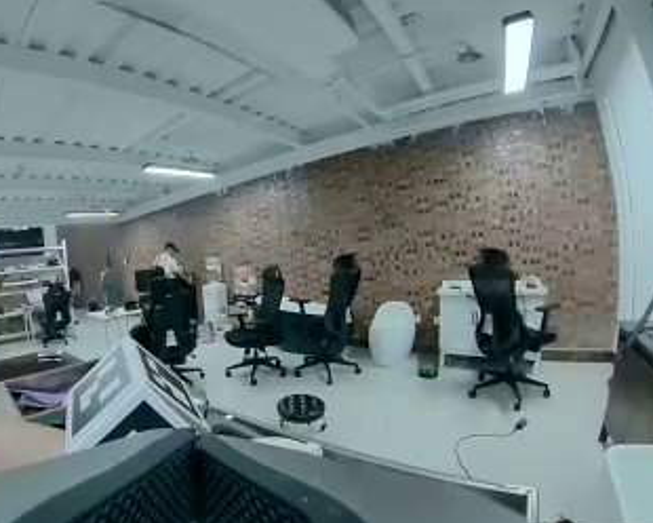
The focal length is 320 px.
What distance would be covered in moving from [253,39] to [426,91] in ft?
7.05

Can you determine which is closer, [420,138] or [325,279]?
[420,138]

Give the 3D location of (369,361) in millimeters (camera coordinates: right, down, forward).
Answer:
(522, 1111, 3676)

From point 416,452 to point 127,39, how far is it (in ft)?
11.32

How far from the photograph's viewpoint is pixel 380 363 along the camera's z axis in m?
3.58

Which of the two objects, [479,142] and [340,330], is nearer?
[340,330]

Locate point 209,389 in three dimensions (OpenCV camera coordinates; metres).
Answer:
(-1.085, 1.278, 2.858)

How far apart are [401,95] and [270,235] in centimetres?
250.3

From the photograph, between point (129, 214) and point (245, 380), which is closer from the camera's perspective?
point (245, 380)

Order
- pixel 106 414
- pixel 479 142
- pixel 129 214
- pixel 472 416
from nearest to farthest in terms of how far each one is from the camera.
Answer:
pixel 106 414, pixel 472 416, pixel 479 142, pixel 129 214

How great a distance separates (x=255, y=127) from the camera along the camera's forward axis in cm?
354.7

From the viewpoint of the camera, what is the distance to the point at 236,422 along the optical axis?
374 millimetres

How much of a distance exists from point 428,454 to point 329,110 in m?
3.61

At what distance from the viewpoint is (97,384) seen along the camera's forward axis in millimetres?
157

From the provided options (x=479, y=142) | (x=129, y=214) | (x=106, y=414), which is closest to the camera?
(x=106, y=414)

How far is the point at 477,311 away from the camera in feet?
10.63

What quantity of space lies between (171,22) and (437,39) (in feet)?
7.36

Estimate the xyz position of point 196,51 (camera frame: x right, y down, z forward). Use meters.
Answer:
(-0.878, -1.683, 2.127)

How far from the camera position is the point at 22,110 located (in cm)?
191.3

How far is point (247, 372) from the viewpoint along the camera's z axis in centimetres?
328.6

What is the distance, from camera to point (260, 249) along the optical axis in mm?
4795

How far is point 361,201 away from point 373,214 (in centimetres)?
22.5

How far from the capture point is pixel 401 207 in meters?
3.94
